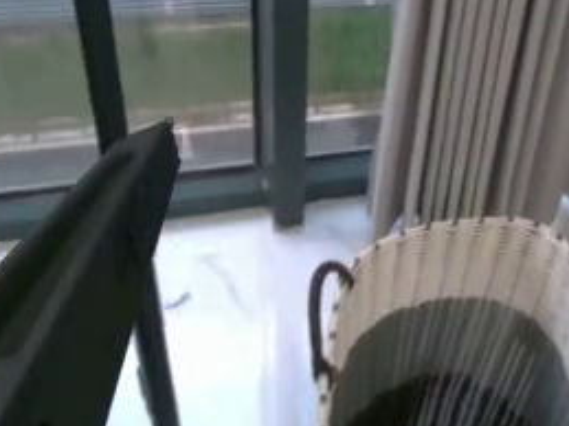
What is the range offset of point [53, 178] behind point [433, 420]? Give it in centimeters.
39.2 centimetres more distance.
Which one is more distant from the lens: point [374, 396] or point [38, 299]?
Point [374, 396] is further.
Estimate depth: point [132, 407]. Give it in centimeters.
About 127.8 centimetres from the camera.
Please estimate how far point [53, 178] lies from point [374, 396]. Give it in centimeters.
About 83.8 centimetres.
